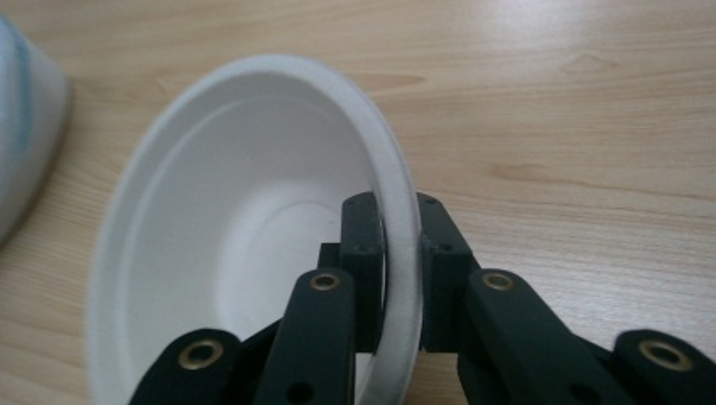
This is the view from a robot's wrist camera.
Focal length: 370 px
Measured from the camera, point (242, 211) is 8 inches away.
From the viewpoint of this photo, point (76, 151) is 10 inches away.
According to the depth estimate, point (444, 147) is 6 inches from the camera.
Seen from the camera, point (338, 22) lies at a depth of 9 inches.
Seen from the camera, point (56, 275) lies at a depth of 8 inches.
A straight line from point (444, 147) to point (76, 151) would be 9 inches long.
